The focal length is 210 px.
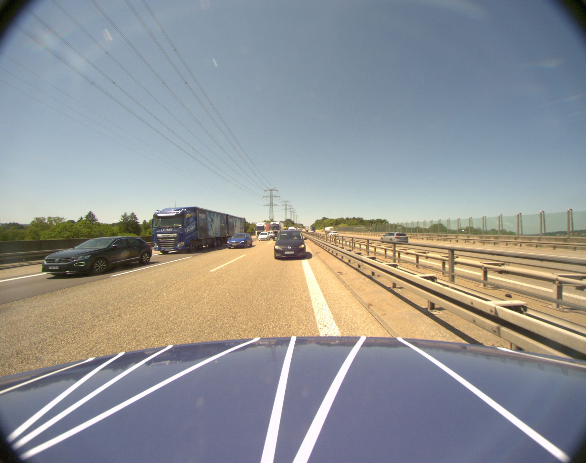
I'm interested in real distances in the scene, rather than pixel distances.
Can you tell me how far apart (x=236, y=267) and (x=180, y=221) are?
9986 mm

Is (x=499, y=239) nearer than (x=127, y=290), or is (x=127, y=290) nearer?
(x=127, y=290)

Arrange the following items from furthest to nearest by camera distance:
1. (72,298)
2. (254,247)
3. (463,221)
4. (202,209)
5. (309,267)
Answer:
(463,221) → (254,247) → (202,209) → (309,267) → (72,298)

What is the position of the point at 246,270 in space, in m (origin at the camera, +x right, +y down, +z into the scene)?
(-2.07, 1.61, 9.02)

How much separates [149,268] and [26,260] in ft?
30.9

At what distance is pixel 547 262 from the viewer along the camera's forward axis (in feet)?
36.6

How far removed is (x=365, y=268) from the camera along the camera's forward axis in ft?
19.0

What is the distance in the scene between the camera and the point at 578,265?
33.2 feet

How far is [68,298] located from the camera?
19.0 ft

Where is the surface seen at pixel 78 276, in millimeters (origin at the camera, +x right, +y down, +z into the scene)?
(-8203, 1617, 7834)

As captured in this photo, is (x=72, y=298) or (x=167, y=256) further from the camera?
(x=167, y=256)

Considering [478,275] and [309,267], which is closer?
[478,275]

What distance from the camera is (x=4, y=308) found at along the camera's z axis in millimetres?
5010

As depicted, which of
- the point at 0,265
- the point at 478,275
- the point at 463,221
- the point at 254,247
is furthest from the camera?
the point at 463,221

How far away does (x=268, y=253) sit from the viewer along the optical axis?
15618mm

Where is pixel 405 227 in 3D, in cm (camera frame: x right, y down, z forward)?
(2469, -144, 4553)

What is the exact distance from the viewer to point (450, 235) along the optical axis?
3146cm

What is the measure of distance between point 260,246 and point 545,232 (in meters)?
28.3

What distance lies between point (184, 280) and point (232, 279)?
177 cm

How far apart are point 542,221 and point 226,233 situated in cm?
3293

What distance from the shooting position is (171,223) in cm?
1735

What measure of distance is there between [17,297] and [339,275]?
9743mm

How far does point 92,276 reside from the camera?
26.8ft
